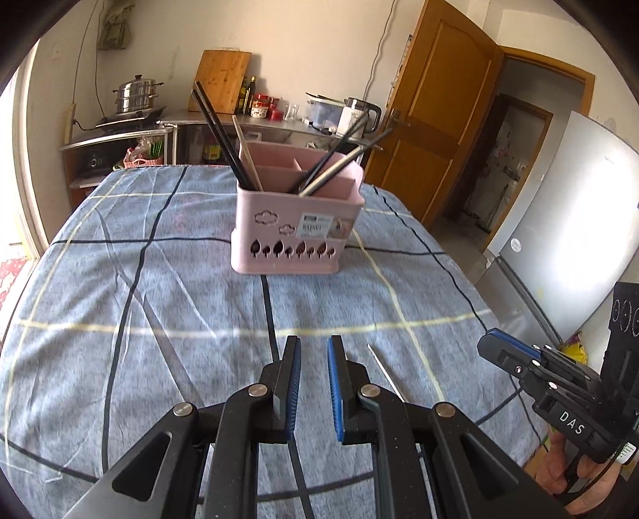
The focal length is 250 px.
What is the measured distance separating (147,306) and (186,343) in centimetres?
6.8

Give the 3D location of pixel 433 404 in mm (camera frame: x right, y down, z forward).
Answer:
(127, 136, 221)

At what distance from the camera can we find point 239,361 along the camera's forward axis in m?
0.211

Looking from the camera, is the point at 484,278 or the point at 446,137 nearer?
the point at 484,278

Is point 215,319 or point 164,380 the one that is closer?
point 164,380

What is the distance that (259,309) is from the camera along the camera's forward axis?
0.260 m

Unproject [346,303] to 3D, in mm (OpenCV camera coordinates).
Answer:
(36, 29, 302)

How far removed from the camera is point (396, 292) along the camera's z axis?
336 millimetres

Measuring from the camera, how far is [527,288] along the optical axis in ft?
2.264

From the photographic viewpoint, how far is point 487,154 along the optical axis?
2.387 m

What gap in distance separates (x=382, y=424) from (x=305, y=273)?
0.267 m

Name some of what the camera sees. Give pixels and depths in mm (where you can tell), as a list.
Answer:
- steamer pot (136,94)
- pink utensil basket (298,224): 272 mm
- fridge (579,224)
- silver metal chopstick (385,373): 240 mm
- wooden door (439,120): 1216 mm
- blue checked cloth (160,300): 229 mm

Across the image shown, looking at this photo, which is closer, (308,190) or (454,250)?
(308,190)

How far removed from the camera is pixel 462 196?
276.9 cm

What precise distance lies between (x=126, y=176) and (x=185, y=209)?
0.257 meters

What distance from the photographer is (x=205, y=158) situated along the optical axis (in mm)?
1290

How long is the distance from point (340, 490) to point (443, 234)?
2.781 metres

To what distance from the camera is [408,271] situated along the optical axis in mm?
385
